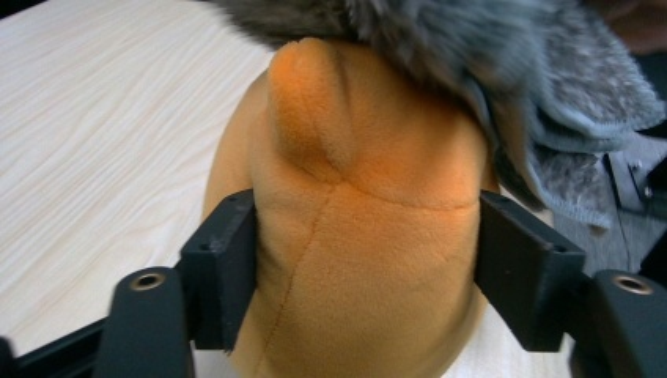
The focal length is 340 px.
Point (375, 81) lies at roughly 7.9 centimeters from the camera.
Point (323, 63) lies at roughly 7.4 centimeters from the camera.
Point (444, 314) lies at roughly 8.4 centimeters from the camera.
